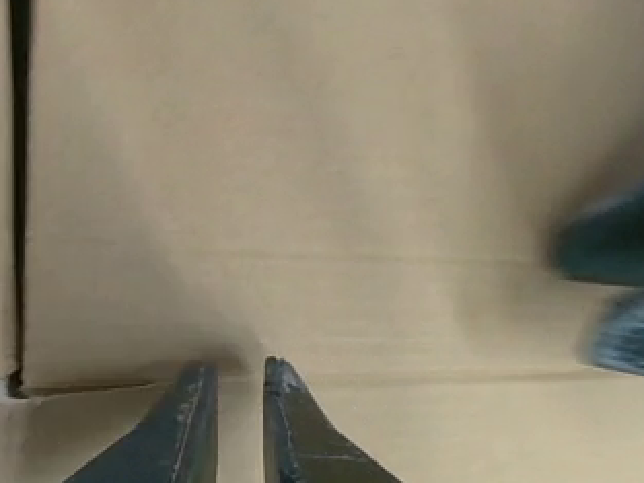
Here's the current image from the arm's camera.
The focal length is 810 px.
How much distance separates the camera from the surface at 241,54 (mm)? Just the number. 156
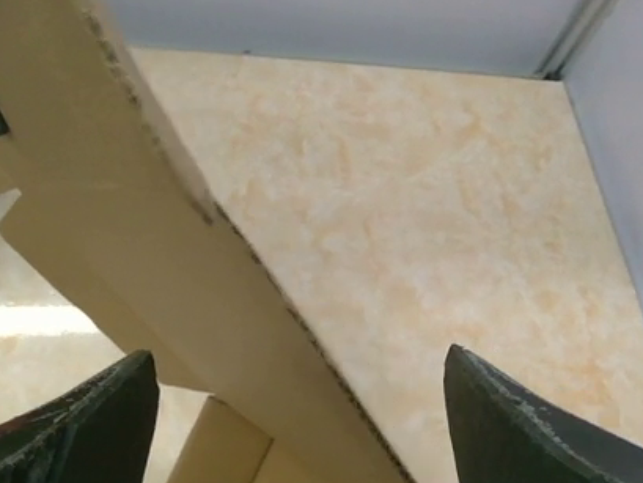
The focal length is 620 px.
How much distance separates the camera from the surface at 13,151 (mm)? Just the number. 257
